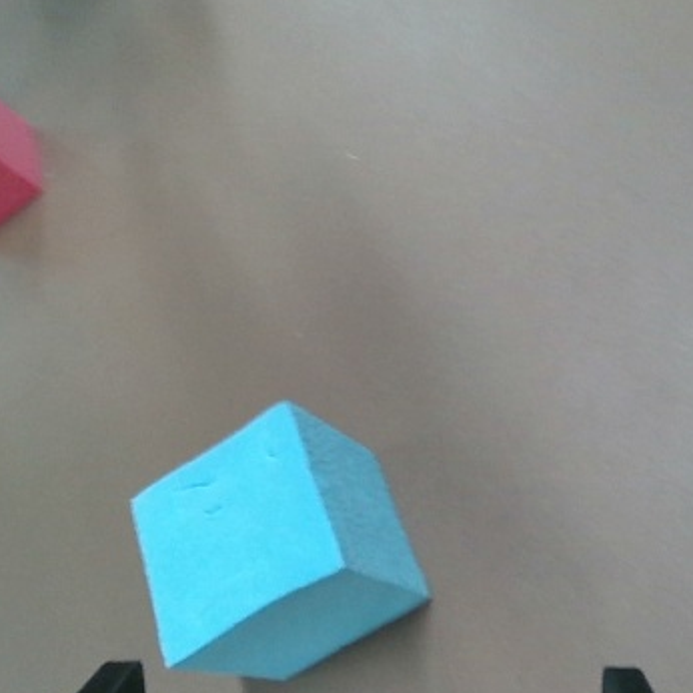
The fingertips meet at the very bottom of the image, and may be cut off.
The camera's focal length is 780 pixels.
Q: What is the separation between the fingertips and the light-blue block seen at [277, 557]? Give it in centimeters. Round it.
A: 6
